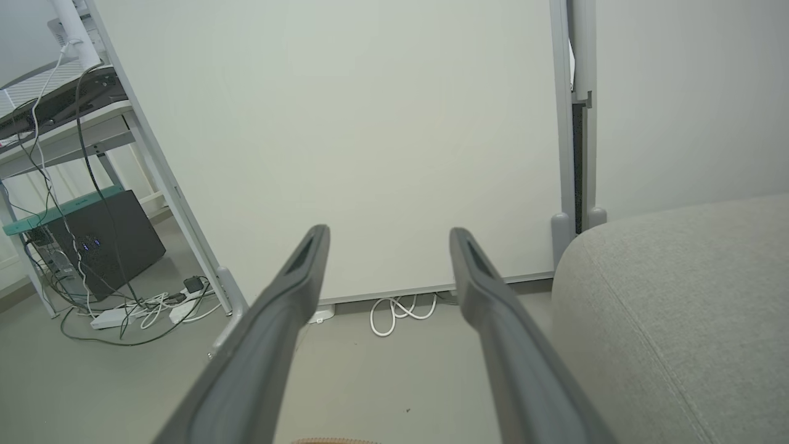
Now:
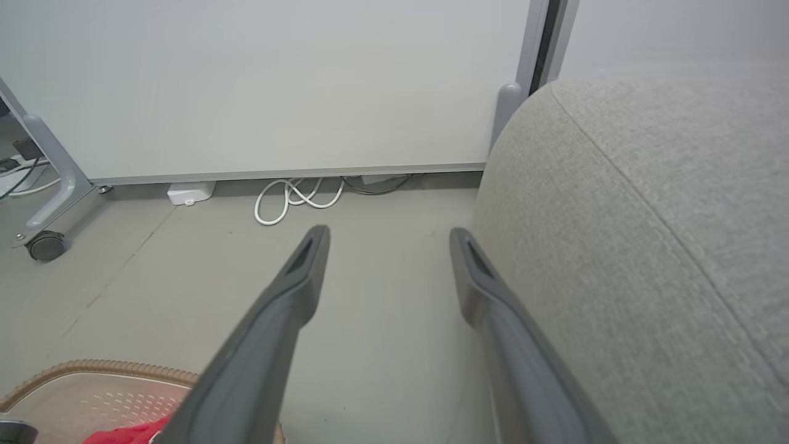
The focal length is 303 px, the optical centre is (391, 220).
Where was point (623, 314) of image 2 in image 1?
[629, 375]
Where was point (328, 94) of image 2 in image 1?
[425, 236]
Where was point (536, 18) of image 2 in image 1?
[567, 172]
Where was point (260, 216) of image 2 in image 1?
[375, 328]
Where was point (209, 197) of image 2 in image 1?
[333, 316]
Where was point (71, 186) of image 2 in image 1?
[240, 314]
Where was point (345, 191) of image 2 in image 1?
[438, 303]
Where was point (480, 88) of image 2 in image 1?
[536, 220]
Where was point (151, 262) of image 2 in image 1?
[301, 370]
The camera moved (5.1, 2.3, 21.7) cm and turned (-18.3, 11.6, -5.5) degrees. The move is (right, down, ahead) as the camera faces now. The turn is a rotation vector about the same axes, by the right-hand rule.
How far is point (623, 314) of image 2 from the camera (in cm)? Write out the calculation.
Same point in image 1: (629, 375)
Lens distortion: too large to triangulate
Depth by eye ≈ 12.3 cm
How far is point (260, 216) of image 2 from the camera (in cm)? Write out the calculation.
Same point in image 1: (375, 328)
Lens distortion: small
Corrected for the turn = (375, 328) rotated by (18.3, -11.6, 5.5) degrees = (309, 224)
Disparity in x = 309 − 260 = 49 px
Pixels from centre = 309 − 391 = -82 px
Depth = (focal length × move right − pixels from centre × move ahead) / disparity = (303 × 5.1 − (-82) × 21.7) / 49 = (1545.3 − (-1779.4)) / 49 = 3324.7 / 49 = 67.9 cm
